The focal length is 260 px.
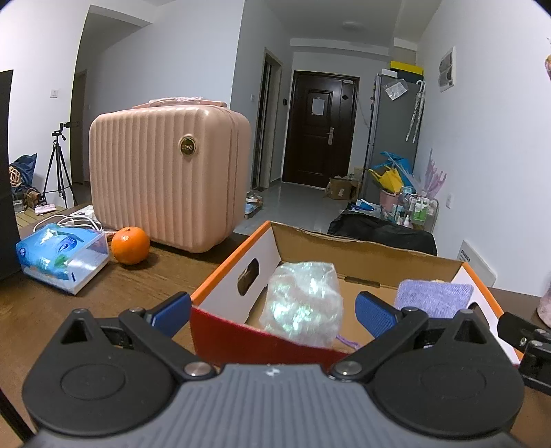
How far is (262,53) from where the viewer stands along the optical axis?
9.037ft

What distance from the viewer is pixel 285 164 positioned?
15.481 feet

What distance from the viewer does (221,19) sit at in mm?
2049

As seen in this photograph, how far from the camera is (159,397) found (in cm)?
4.4

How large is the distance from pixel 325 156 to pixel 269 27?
97.18 inches

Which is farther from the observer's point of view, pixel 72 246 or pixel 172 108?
pixel 172 108

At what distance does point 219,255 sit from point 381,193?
2.42 metres

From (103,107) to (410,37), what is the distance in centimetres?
433.8

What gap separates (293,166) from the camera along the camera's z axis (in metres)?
4.69

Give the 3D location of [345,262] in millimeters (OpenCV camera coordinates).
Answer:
(109, 48, 381)

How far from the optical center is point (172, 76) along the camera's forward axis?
242.1cm

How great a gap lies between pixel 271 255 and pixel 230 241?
12.7 centimetres

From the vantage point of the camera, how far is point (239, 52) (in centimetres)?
222.8

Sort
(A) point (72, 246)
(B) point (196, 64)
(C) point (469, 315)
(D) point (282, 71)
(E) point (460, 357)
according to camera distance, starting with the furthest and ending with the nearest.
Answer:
(D) point (282, 71) → (B) point (196, 64) → (A) point (72, 246) → (C) point (469, 315) → (E) point (460, 357)

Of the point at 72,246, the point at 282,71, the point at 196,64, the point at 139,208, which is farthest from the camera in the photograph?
the point at 282,71

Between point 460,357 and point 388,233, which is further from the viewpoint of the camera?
point 388,233

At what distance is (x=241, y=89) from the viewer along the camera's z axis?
253.3 centimetres

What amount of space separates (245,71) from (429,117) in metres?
2.01

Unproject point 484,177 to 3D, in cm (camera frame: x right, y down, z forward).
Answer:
(107.5, -27.0, 97.5)

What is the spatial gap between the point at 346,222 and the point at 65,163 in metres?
2.55

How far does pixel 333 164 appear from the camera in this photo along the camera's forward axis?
446.0cm

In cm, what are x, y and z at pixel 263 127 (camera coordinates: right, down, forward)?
(-15.2, -153.6, 362.1)

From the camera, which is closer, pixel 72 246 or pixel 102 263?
pixel 72 246
